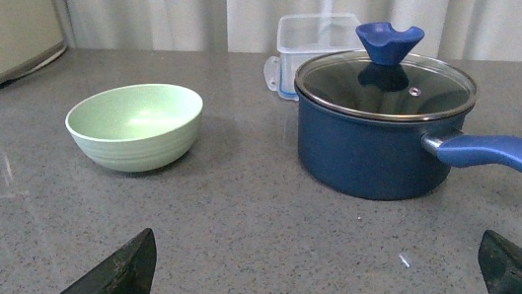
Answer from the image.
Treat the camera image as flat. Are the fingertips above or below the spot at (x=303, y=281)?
above

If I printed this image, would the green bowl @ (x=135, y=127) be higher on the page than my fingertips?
yes

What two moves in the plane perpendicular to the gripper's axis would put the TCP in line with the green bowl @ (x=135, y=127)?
left 6.9 inches / down 5.4 inches

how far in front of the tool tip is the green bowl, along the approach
approximately 13.2 inches

